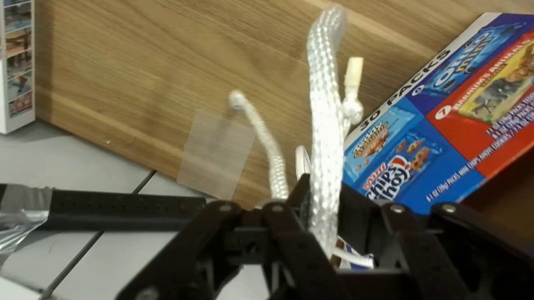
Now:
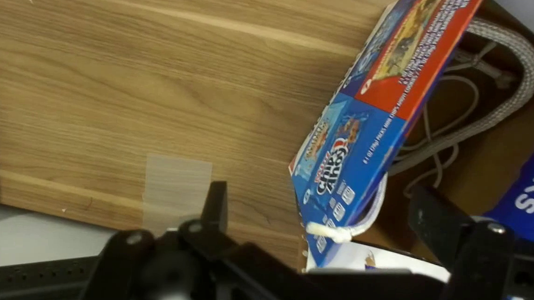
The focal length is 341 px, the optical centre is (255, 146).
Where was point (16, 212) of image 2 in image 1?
[62, 133]
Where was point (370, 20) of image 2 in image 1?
[459, 24]
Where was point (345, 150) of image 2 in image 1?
[406, 173]
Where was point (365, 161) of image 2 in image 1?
[429, 198]
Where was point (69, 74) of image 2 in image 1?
[133, 13]
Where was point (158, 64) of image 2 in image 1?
[225, 23]
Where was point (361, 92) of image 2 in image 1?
[436, 116]
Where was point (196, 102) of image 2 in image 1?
[255, 69]
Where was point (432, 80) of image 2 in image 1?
[526, 149]
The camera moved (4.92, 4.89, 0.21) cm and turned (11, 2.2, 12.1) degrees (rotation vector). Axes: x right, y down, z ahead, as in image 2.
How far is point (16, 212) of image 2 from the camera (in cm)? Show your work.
Match in image 1: (62, 133)
Lens distortion: small
Without the rotation = (62, 133) rotated by (-11, -2.2, -12.1) degrees = (48, 243)
Shift in x = 48 - 16 = 32 px
Pixels from centre = 48 - 255 = -207 px
Depth = (focal length × move right - pixels from centre × move ahead) / shift = (341 × 4.92 - (-207) × 0.21) / 32 = (1677.72 - (-43.47)) / 32 = 1721.19 / 32 = 53.8 cm
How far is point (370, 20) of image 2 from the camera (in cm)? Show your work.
Match in image 1: (459, 24)
Lens distortion: small
Without the rotation = (459, 24) rotated by (-11, -2.2, -12.1) degrees = (410, 60)
Shift in x = 410 - 370 = 40 px
Pixels from centre = 410 - 255 = 155 px
Depth = (focal length × move right - pixels from centre × move ahead) / shift = (341 × 4.92 - 155 × 0.21) / 40 = (1677.72 - 32.55) / 40 = 1645.17 / 40 = 41.1 cm
